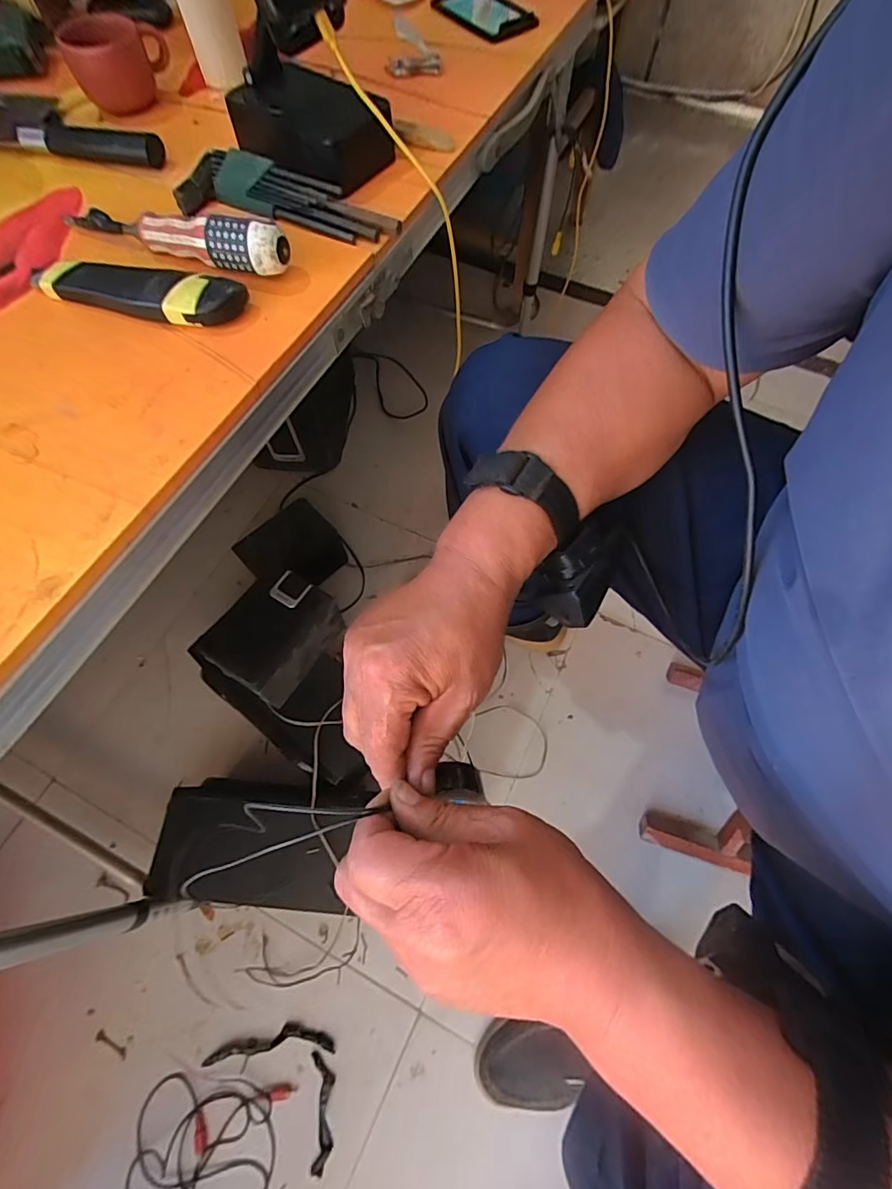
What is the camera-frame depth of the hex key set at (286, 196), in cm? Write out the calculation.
Edges: (174, 187), (401, 226)
Real size across the line of sight ≈ 18.1 cm
Apparent size = √((401 − 174)² + (226 − 187)²) = 230 px
Focal length ≈ 490 px
Distance = focal length × real size ÷ apparent size = 490 × 18.1 ÷ 230 = 38.6 cm
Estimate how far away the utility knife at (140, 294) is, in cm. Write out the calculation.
Edges: (33, 279), (247, 308)
Real size across the line of sight ≈ 14.7 cm
Apparent size = √((247 − 33)² + (308 − 279)²) = 216 px
Distance = focal length × real size ÷ apparent size = 490 × 14.7 ÷ 216 = 33.3 cm
